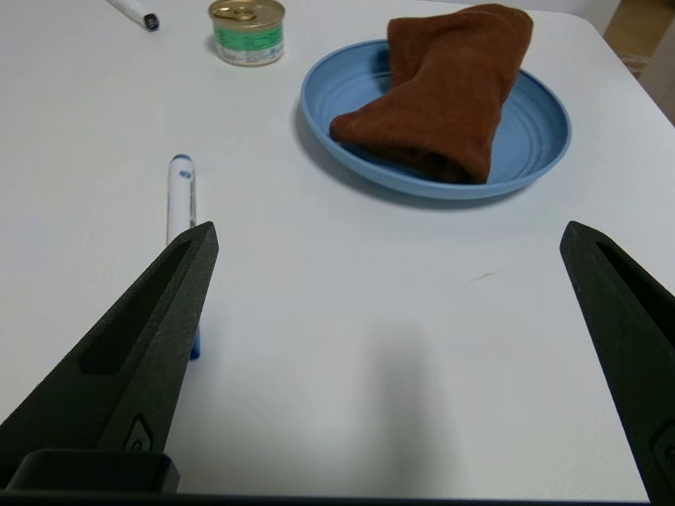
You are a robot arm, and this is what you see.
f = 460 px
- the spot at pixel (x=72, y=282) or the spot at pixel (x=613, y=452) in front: the spot at pixel (x=613, y=452)
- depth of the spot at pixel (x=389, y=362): 23.0 centimetres
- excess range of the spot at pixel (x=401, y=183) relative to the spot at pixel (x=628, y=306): 20.0 centimetres
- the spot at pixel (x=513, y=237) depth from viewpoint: 29.3 centimetres
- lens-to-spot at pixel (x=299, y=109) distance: 37.2 centimetres
